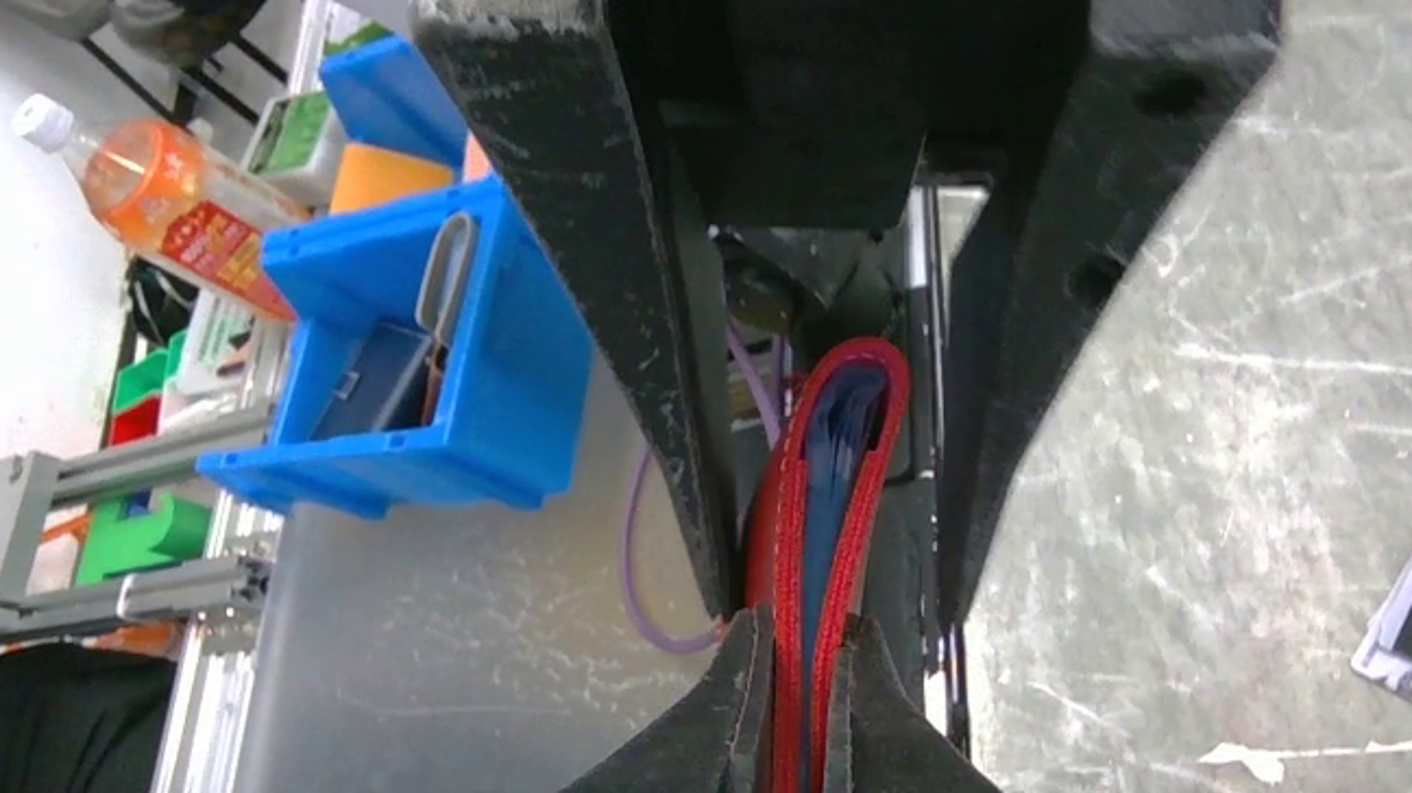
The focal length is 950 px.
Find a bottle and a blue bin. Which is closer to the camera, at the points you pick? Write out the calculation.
Bottle: pixel (175, 199), depth ≈ 64.2 cm
Blue bin: pixel (495, 445), depth ≈ 52.9 cm
Compare the depths: 52.9 < 64.2
Answer: blue bin
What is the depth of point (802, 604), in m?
0.132
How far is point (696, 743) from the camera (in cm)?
9.2
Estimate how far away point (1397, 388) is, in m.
0.423
